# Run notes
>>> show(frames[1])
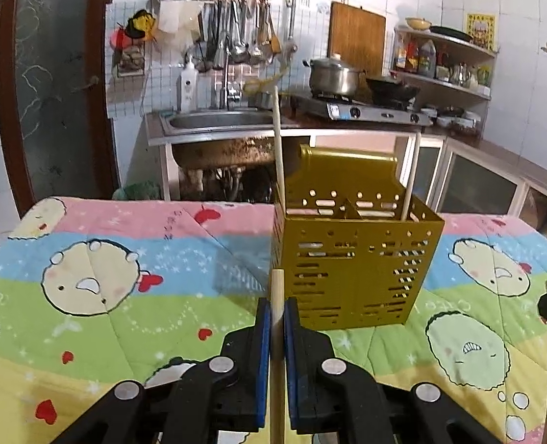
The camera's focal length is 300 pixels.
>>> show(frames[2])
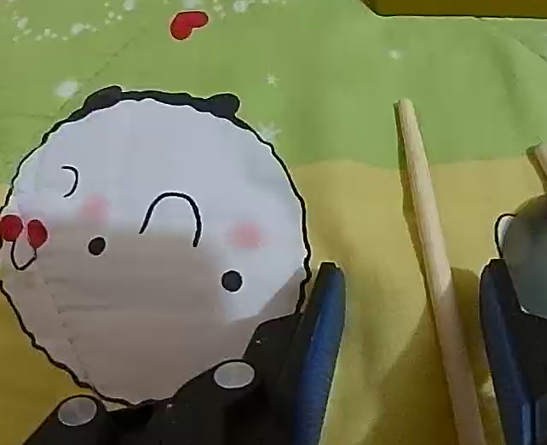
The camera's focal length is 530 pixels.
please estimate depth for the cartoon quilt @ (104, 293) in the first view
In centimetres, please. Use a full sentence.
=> The z-distance from the camera to the cartoon quilt @ (104, 293) in the first view is 30.1 centimeters.
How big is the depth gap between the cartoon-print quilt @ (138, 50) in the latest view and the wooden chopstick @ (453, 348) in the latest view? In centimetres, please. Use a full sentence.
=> How much farther the cartoon-print quilt @ (138, 50) in the latest view is than the wooden chopstick @ (453, 348) in the latest view from the camera: 5.7 centimeters.
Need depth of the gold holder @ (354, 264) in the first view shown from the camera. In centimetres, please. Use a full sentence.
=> In camera coordinates, the gold holder @ (354, 264) in the first view shown has a depth of 25.3 centimeters.
